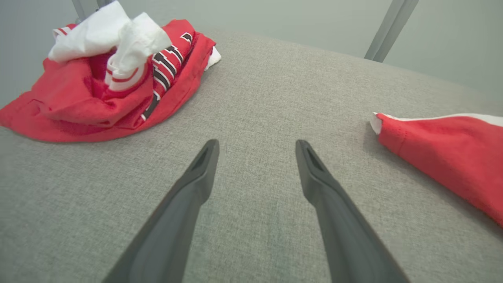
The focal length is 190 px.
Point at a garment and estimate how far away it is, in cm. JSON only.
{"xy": [112, 83], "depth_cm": 14.4}
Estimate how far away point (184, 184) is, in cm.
7.5
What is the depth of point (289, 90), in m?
0.23
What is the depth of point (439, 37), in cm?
54.7
